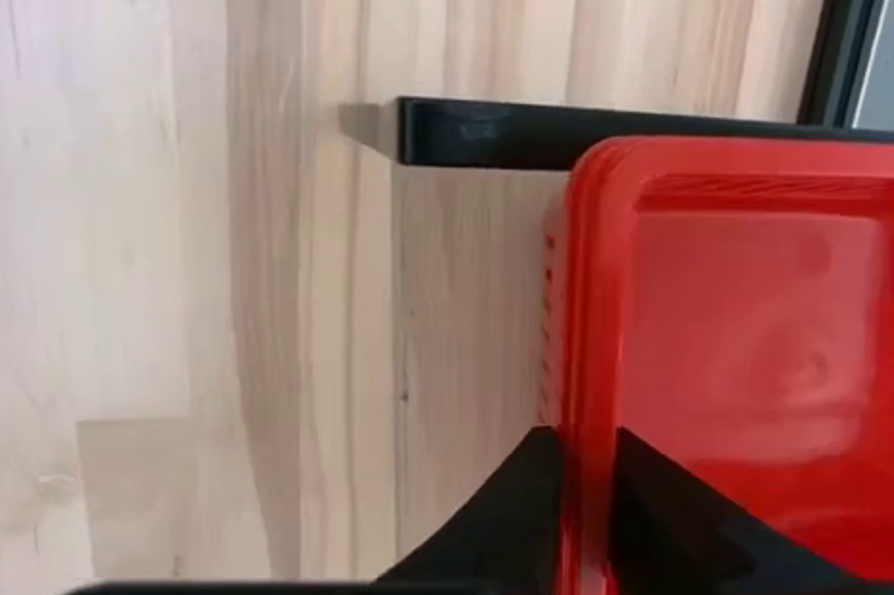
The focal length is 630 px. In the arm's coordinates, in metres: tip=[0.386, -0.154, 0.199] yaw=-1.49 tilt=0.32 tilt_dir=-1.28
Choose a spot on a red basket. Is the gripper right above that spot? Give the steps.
Red basket: pixel (841, 359)
Spot straight below the gripper: (502, 356)
Error right in the picture ≈ 0.107 m
Error up in the picture ≈ -0.010 m
Picture right, in the arm's axes = (cos(yaw), sin(yaw)) = (cos(-1.49), sin(-1.49)) = (0.081, -0.997)
Picture up, in the arm's axes = (-sin(yaw), cos(yaw)) = (0.997, 0.081)
Move = error right × picture right + error up × picture up = 0.107 × (0.081, -0.997) + (-0.010) × (0.997, 0.081) = (-0.001, -0.107) m
Goal = tip + move = (0.386, -0.154) + (-0.001, -0.107) = (0.385, -0.261) m
Length of the move = √((-0.001)² + (-0.107)²) = 0.107 m
Lined up (within 0.02 m)? 0.107 ≥ 0.02, so no
